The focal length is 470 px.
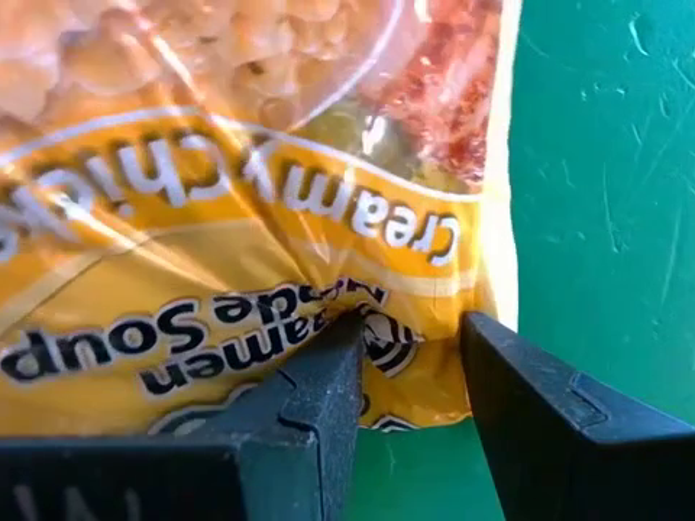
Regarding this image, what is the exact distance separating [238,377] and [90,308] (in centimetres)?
2.8

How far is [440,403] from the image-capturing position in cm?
10.0

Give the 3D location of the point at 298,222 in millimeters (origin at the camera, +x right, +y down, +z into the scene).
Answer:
(-9, -7, 87)

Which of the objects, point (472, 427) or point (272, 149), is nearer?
point (272, 149)

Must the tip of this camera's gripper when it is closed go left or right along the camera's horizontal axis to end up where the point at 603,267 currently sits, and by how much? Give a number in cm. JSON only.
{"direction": "right", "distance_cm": 4.4}

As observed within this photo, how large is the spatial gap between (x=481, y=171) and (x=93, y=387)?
8.4 cm

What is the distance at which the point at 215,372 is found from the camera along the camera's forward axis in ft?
0.291

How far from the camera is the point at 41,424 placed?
0.086 m

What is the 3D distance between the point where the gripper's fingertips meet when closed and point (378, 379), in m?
0.016

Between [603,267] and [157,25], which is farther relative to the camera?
[603,267]

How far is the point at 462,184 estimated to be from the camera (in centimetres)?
9.3

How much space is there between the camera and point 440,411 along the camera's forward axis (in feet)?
0.331

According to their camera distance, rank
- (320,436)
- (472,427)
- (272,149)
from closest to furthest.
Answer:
(320,436) < (272,149) < (472,427)

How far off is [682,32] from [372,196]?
0.316ft

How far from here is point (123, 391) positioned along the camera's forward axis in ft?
0.285

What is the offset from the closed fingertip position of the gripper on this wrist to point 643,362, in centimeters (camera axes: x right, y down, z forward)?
(5.4, 0.6, 0.1)

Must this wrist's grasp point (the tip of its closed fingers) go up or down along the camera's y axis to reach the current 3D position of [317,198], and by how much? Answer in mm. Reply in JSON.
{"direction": "up", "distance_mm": 30}

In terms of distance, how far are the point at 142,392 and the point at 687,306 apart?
0.405ft

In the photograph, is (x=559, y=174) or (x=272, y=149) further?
(x=559, y=174)

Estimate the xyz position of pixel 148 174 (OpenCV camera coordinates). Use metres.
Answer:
(-0.033, -0.015, 0.081)

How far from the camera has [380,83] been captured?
0.286 ft

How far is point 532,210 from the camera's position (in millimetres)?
110

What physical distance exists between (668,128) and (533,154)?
3.6 centimetres

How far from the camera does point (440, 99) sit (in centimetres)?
9.1

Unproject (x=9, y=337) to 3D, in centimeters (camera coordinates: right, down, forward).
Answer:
(-5.6, 1.3, 8.0)

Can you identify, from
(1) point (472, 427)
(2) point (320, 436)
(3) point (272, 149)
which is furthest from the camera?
(1) point (472, 427)
